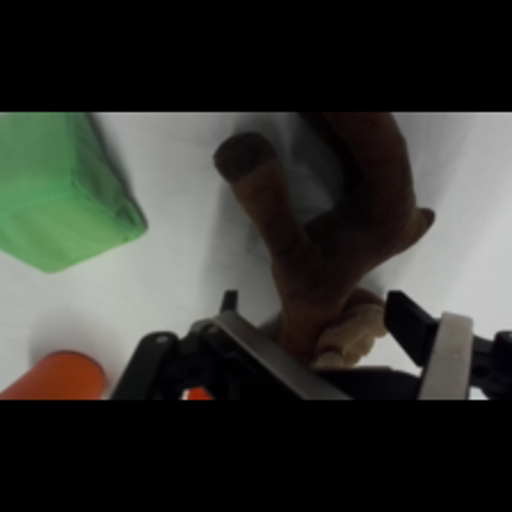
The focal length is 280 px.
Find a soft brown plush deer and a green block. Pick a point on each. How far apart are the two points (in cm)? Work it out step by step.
Soft brown plush deer: at (318, 266), depth ≈ 16.4 cm
Green block: at (62, 206), depth ≈ 15.2 cm
Gap across the image ≈ 14.7 cm
Depth gap = 16.4 - 15.2 = 1.2 cm
Straight-line distance = √(gap across the image² + depth gap²) = √(14.7² + 1.2²) = 14.7 cm
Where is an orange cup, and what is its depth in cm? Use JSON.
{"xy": [62, 376], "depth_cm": 20.8}
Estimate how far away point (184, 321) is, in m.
0.225
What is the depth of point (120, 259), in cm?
20.3
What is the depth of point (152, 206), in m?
0.191
